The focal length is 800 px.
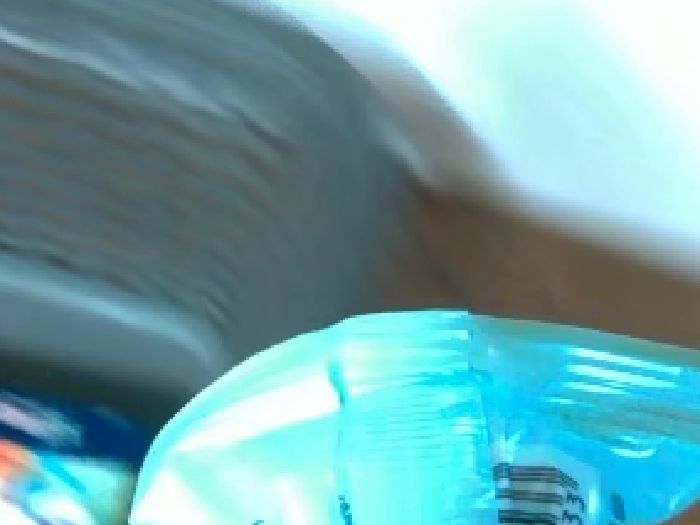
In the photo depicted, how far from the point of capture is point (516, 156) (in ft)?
1.94

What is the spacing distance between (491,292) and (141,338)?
0.826ft

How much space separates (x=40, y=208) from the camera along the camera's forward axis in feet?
1.69

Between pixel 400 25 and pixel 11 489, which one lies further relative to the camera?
pixel 400 25

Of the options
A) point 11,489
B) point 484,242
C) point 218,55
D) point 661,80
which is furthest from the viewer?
point 484,242

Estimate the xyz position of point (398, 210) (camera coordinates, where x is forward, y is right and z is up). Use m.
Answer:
(0.611, 0.037, 0.039)

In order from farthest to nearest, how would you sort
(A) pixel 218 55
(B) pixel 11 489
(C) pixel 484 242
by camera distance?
(C) pixel 484 242, (A) pixel 218 55, (B) pixel 11 489

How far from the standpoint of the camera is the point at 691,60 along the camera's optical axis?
47.0 centimetres

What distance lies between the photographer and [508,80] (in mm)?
527

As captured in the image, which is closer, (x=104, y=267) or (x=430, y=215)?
(x=104, y=267)

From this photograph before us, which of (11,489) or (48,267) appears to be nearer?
(11,489)

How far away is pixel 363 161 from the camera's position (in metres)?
0.60

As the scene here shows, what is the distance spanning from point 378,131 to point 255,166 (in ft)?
0.35

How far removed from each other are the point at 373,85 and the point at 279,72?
66mm

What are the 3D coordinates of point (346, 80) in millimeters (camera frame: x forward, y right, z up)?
(569, -2, 129)

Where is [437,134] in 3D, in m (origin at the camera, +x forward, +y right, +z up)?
(0.595, 0.066, 0.096)

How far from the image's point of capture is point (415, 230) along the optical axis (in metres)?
0.60

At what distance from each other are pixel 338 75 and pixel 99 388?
0.26 meters

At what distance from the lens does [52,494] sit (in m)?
0.40

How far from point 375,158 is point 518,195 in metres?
0.12

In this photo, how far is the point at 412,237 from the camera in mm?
602

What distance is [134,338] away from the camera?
0.50m

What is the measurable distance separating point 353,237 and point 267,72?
131mm
